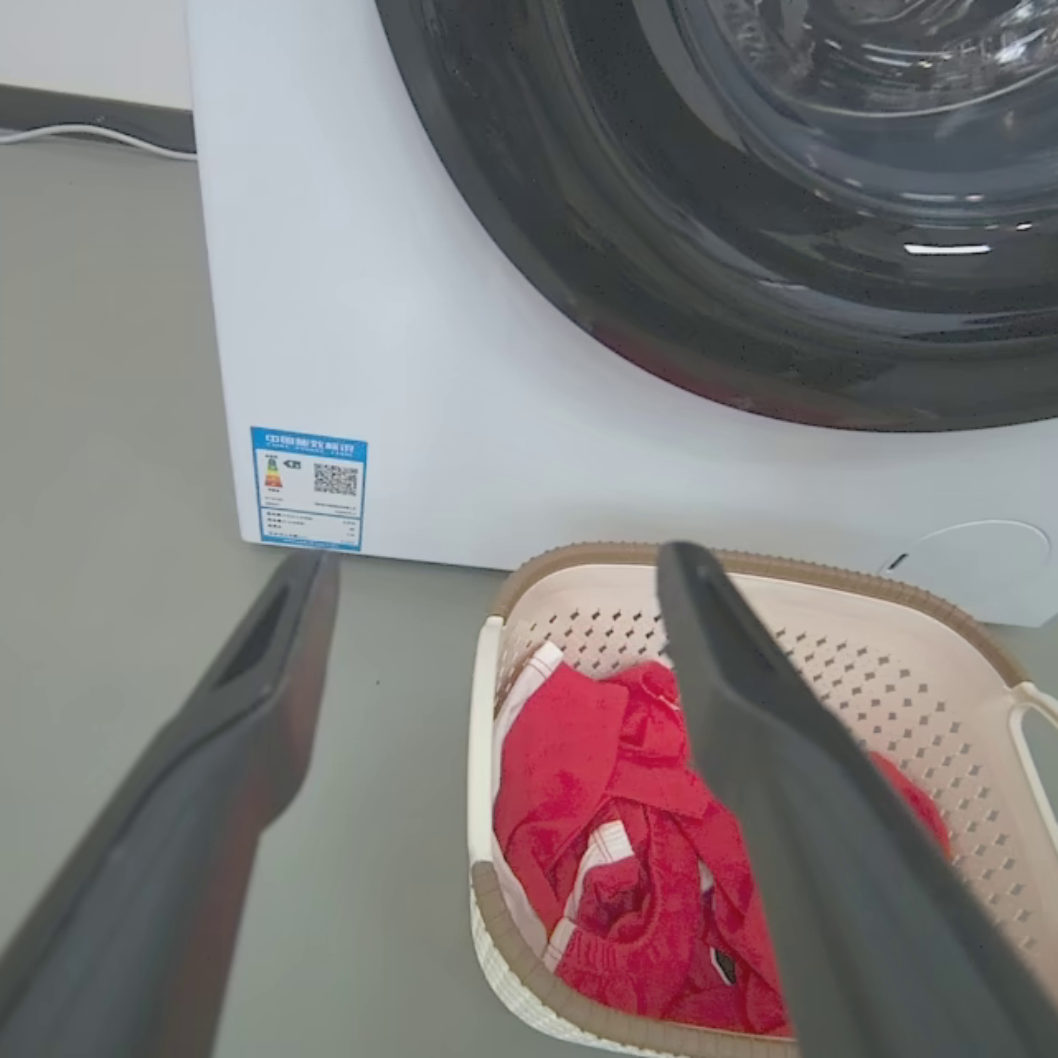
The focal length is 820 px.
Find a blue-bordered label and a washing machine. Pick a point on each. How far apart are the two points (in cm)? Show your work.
Blue-bordered label: pixel (309, 467), depth ~ 47.3 cm
Washing machine: pixel (816, 220), depth ~ 34.5 cm
Difference in the image plane ~ 26.6 cm
Depth difference = 47.3 - 34.5 = 12.8 cm
Straight-line distance = sqrt(difference in the image plane**2 + depth difference**2) = sqrt(26.6**2 + 12.8**2) = 29.5 cm
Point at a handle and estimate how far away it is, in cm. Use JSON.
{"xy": [1029, 702], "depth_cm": 41.3}
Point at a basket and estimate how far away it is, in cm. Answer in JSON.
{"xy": [911, 674], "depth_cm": 46.5}
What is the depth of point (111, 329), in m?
0.649
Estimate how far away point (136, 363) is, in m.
0.631
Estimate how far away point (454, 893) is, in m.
0.430
